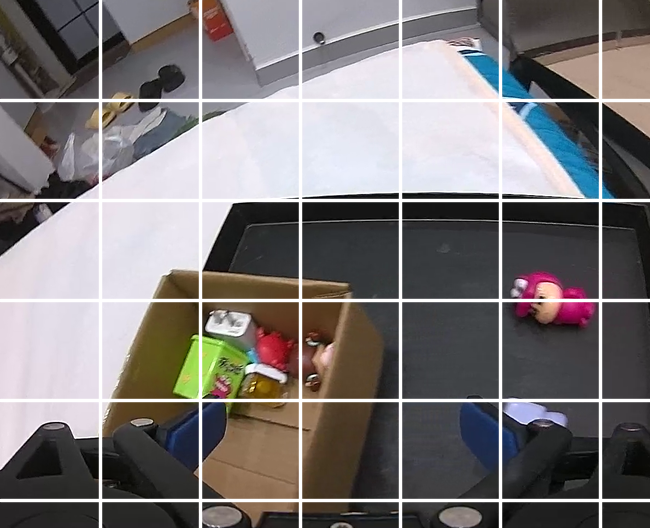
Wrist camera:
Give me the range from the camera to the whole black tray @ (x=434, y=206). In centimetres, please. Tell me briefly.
The estimated depth of the whole black tray @ (x=434, y=206) from the camera is 34.7 centimetres.
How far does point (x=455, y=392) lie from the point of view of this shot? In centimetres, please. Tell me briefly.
In camera coordinates, point (x=455, y=392) has a depth of 27.6 centimetres.
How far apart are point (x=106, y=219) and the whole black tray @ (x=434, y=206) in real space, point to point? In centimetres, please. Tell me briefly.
The straight-line distance between point (x=106, y=219) and the whole black tray @ (x=434, y=206) is 44.4 centimetres.
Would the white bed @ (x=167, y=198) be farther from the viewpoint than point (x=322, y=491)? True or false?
True
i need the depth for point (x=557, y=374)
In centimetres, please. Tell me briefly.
The camera sees point (x=557, y=374) at a depth of 25.7 centimetres.
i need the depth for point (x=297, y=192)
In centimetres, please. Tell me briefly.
From the viewpoint of this photo, point (x=297, y=192) is 43.1 centimetres away.
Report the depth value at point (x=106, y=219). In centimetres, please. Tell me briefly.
The estimated depth of point (x=106, y=219) from the camera is 52.3 centimetres.
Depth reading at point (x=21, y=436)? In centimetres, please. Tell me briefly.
Point (x=21, y=436) has a depth from the camera of 37.3 centimetres.
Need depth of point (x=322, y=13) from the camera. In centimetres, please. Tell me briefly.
Point (x=322, y=13) lies at roughly 125.8 centimetres from the camera.
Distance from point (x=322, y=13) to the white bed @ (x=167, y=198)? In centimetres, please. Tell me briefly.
A string stretched from the white bed @ (x=167, y=198) to point (x=322, y=13) would measure 112.4 centimetres.
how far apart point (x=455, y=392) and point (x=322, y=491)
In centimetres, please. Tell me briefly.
The distance from point (x=455, y=392) to point (x=322, y=491) is 12.9 centimetres.
